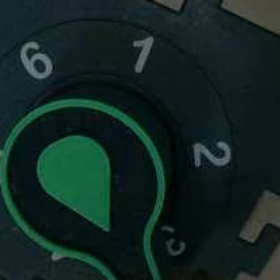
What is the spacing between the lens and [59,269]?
17.1 centimetres

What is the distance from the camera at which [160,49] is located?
148mm

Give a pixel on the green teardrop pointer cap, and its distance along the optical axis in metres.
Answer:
(85,171), 0.136 metres

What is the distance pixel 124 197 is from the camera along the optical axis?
0.139m

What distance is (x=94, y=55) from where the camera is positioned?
151 millimetres

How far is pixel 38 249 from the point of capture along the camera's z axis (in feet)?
0.558

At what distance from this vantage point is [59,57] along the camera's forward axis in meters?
0.153

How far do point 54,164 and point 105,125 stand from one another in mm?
15

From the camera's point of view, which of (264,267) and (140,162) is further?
(264,267)

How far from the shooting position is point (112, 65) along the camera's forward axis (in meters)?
0.151

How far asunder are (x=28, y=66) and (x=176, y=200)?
54 mm

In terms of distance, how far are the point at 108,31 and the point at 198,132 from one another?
0.114 ft

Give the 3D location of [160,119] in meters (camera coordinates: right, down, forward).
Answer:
(0.006, -0.005, 0.151)

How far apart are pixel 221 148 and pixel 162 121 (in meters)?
0.017

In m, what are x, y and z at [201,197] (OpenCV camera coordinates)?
(0.017, 0.016, 0.157)

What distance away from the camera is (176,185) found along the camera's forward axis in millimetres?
157
